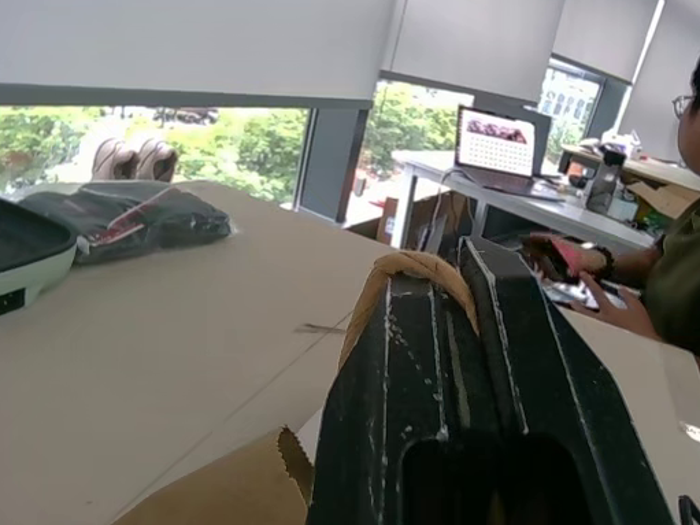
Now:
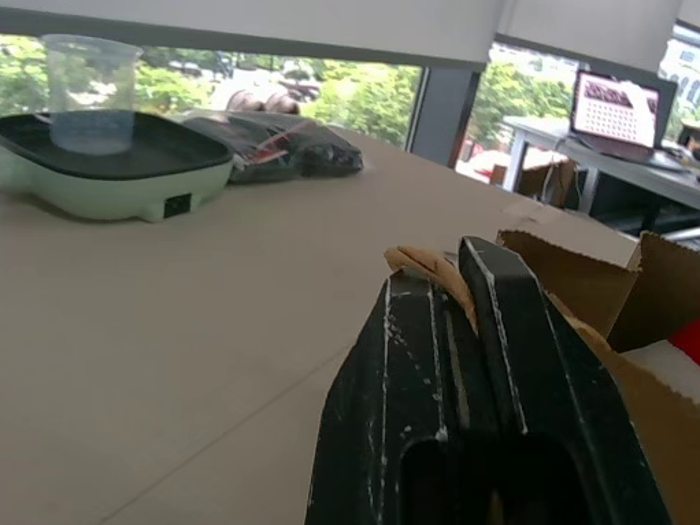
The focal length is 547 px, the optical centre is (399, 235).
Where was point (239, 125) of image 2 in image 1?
[88, 200]
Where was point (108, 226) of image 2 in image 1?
out of view
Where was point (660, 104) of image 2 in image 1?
[537, 136]
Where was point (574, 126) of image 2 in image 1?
[459, 160]
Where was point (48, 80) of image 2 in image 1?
out of view
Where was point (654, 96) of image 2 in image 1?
[530, 129]
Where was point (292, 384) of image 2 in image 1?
[117, 514]
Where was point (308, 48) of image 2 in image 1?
[181, 97]
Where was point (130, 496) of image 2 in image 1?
out of view
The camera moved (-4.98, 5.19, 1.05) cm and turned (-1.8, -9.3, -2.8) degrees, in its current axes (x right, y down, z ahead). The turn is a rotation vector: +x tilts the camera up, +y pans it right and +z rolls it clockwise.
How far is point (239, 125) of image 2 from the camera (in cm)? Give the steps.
Match in image 1: (88, 200)
Lens distortion: small
Without the rotation = (88, 200) rotated by (1.8, 9.3, 2.8) degrees = (198, 174)
Parallax in y = 174 - 125 = 49 px
Pixels from centre = 174 - 235 = -61 px
Depth = (focal length × move down - pixels from centre × move ahead) / parallax = (547 × 5.19 - (-61) × 1.05) / 49 = (2838.93 - (-64.05)) / 49 = 2902.98 / 49 = 59.2 cm
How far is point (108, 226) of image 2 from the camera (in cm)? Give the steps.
Match in image 1: out of view, so can't triangulate
Depth ≈ 42.2 cm
